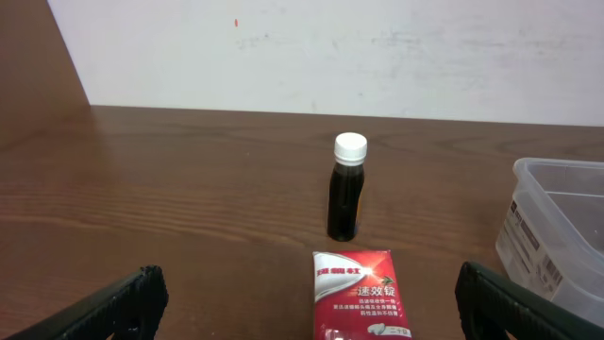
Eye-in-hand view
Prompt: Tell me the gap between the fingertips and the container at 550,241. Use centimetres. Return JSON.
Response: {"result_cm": 23.0}

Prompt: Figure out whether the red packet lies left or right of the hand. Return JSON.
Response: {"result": "right"}

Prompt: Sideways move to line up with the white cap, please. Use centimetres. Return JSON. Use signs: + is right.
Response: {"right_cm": 4.3}

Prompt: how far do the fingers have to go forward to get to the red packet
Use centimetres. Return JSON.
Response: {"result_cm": 8.6}

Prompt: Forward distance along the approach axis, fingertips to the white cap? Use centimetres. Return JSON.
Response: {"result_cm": 19.3}

